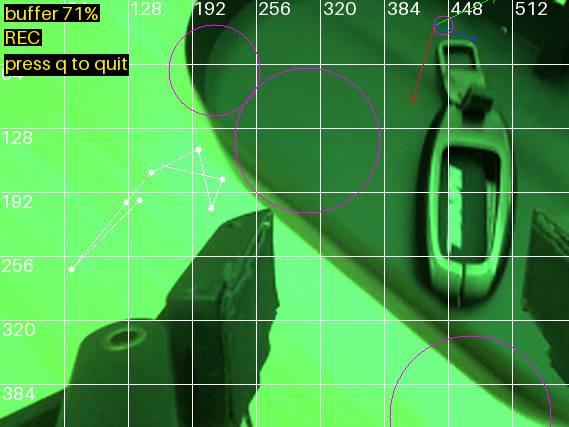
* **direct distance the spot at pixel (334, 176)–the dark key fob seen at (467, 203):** 6 centimeters
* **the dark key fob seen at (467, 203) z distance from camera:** 19 centimeters
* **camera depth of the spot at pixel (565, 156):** 21 centimeters
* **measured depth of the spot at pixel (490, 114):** 20 centimeters
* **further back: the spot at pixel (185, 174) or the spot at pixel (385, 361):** the spot at pixel (185, 174)
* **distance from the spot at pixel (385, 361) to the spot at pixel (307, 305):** 4 centimeters
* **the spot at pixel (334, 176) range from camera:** 22 centimeters
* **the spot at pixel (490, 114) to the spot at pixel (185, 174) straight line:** 14 centimeters
